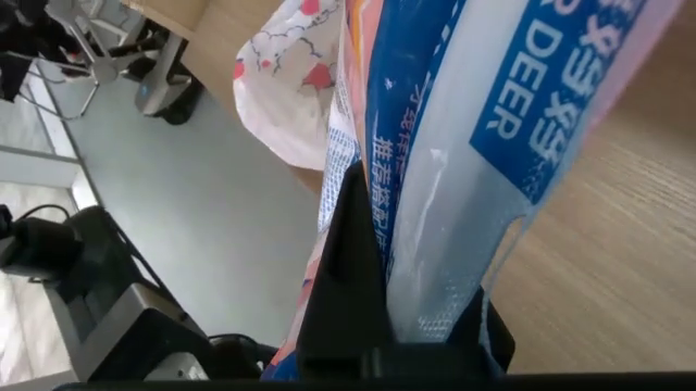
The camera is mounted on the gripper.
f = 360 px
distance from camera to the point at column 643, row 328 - 284mm
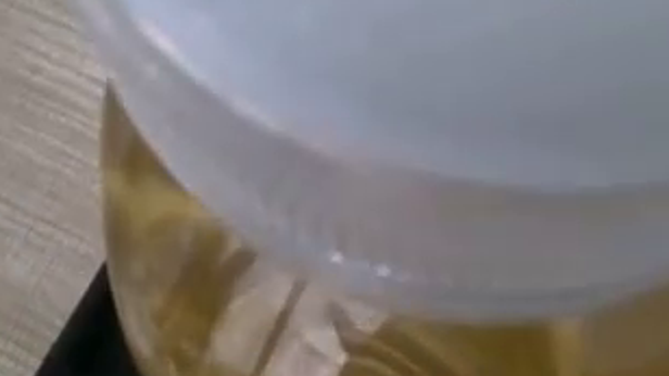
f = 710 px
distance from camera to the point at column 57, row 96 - 203mm
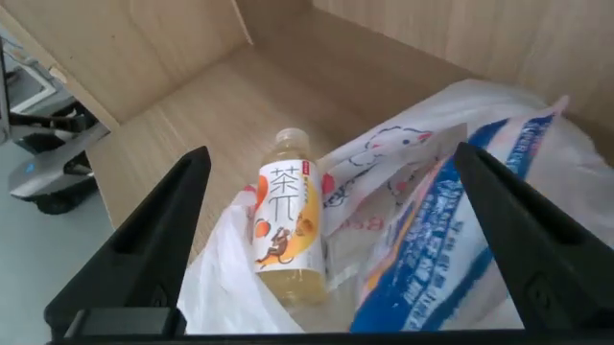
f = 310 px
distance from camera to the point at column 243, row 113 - 454mm
